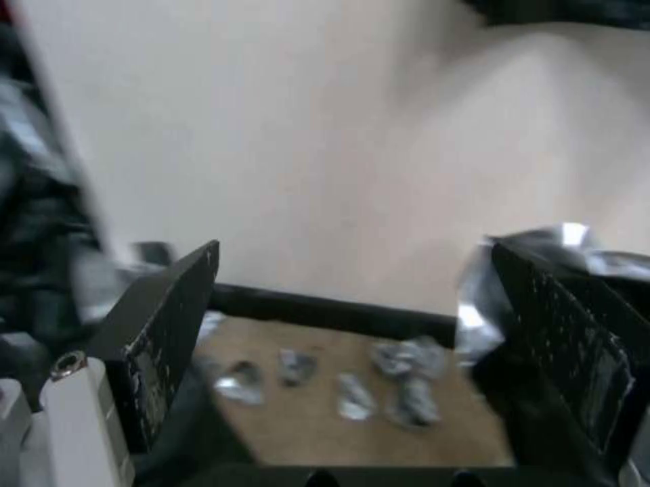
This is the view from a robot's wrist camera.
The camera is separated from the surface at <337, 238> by 46.5 cm.
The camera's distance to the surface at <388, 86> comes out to 35.0 cm.
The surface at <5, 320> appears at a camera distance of 36.0 cm.
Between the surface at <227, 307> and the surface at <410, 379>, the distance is 30.3 cm.
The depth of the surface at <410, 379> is 50.0 cm.
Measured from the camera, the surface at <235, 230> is 47.7 cm away.
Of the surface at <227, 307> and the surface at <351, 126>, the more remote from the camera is the surface at <227, 307>.
